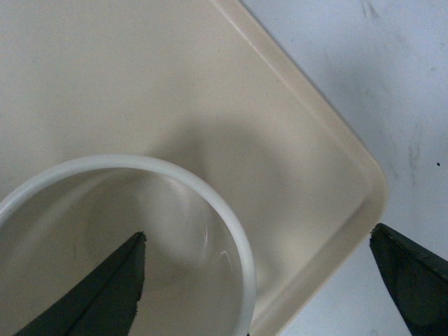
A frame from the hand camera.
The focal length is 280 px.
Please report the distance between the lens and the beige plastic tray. Roughly 0.182 m from the viewpoint.
